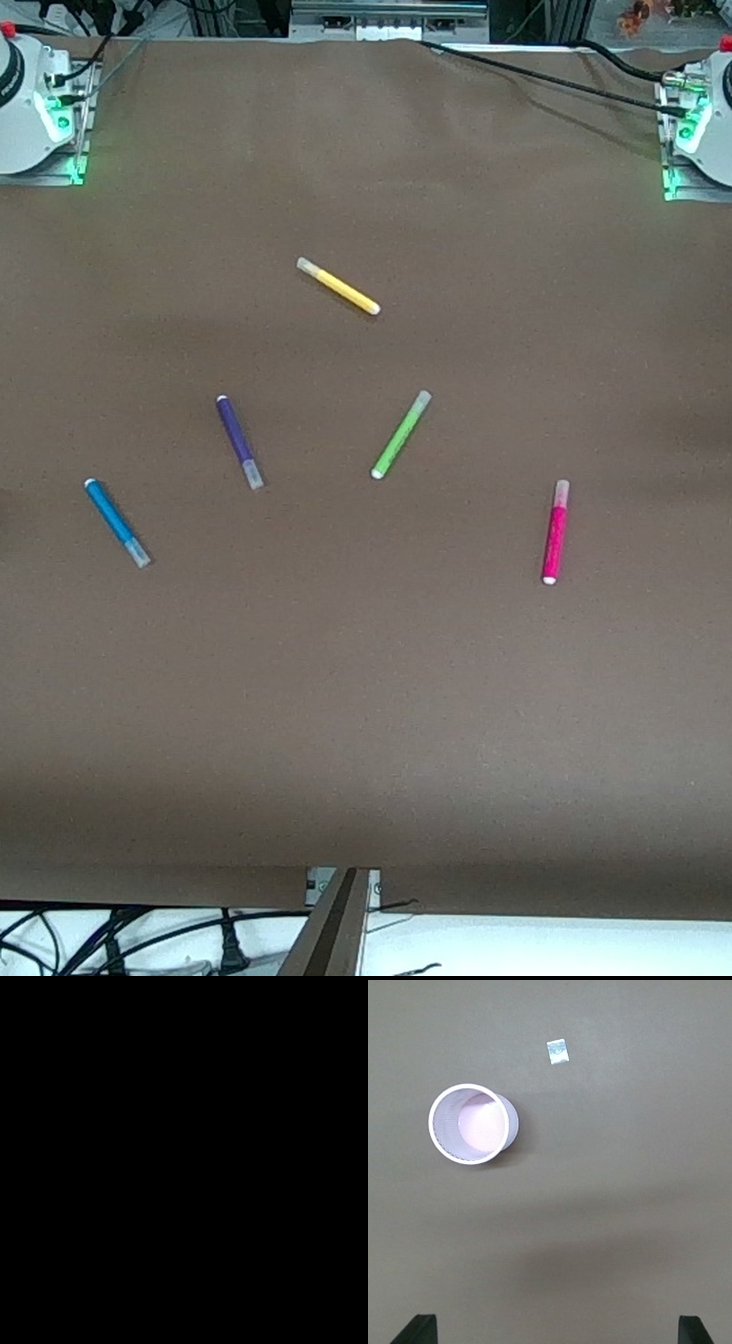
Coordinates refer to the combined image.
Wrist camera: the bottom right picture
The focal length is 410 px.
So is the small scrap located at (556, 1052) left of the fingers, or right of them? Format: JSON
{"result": "left"}
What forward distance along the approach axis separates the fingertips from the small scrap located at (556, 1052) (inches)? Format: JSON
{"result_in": 15.3}
